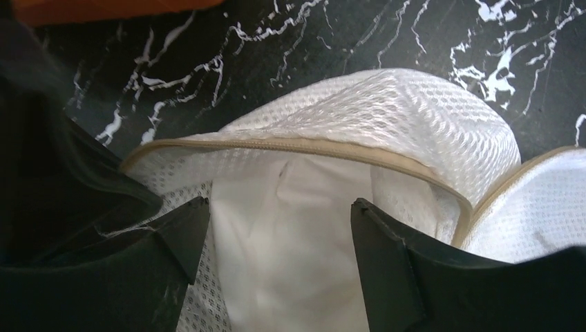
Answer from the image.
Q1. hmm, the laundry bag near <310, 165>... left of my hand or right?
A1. right

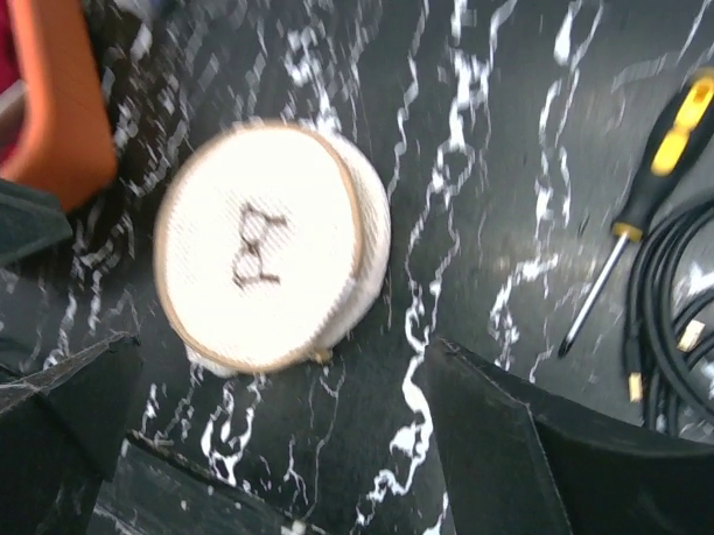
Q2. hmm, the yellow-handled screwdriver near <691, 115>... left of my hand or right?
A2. right

